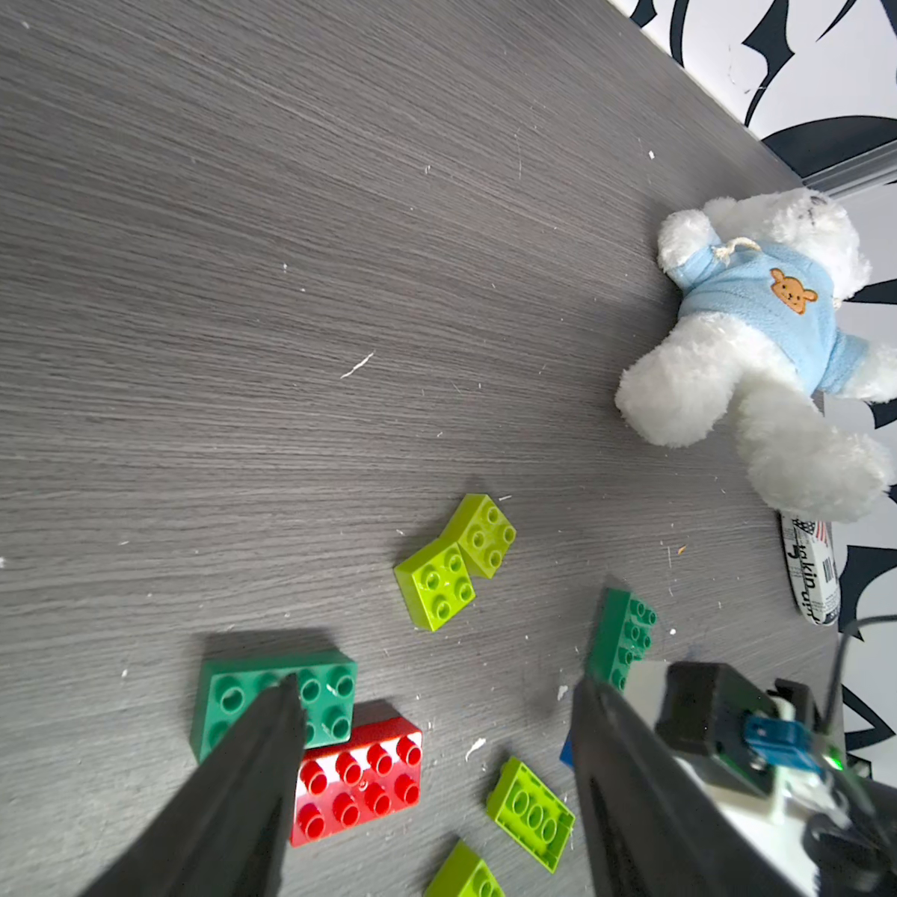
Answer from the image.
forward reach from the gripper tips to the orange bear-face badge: 33 centimeters.
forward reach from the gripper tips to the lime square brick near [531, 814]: 11 centimeters.
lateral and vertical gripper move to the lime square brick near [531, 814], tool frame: 6 centimeters right, 24 centimeters down.
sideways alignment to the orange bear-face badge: 28 centimeters right.
